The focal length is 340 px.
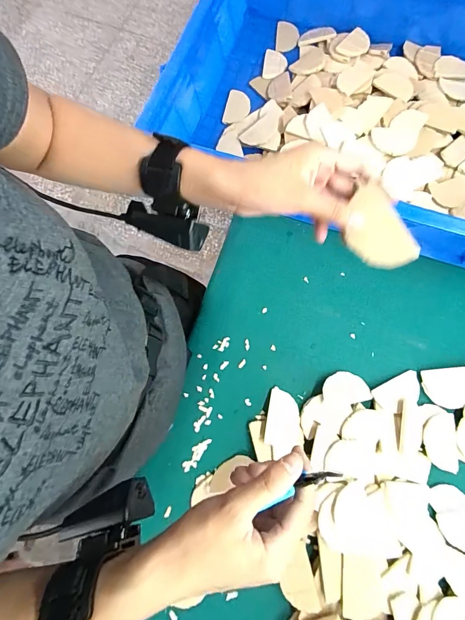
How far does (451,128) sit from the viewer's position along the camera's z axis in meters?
0.478

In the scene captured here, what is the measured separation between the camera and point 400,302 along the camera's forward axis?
490mm

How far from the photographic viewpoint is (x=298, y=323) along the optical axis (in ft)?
1.661

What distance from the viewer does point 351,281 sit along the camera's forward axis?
50.3 centimetres

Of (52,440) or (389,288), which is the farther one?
(389,288)

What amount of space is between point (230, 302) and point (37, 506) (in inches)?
13.43

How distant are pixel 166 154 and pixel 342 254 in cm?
32.4

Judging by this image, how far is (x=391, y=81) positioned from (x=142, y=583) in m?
0.686

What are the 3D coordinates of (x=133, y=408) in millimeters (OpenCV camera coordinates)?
(-80, 80, 310)

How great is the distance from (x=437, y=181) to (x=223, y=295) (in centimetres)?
37.6

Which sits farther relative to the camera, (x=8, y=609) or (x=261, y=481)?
(x=8, y=609)

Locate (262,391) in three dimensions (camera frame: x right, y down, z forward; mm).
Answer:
(48, 112, 493)

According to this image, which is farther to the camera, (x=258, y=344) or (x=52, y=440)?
(x=258, y=344)

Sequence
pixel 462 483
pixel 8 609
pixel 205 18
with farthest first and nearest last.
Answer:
pixel 205 18 → pixel 462 483 → pixel 8 609

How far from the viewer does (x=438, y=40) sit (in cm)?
52.5

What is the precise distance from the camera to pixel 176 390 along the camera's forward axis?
0.418 m

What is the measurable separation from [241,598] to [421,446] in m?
0.295

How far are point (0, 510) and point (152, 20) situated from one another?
2.089 m

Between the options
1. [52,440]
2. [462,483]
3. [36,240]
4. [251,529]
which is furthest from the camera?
[462,483]

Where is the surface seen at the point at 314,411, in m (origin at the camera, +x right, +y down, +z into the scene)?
(0.115, 0.134, 0.467)

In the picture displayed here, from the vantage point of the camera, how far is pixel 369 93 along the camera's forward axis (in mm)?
509

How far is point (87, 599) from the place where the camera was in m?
0.248

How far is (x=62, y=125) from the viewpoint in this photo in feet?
0.951
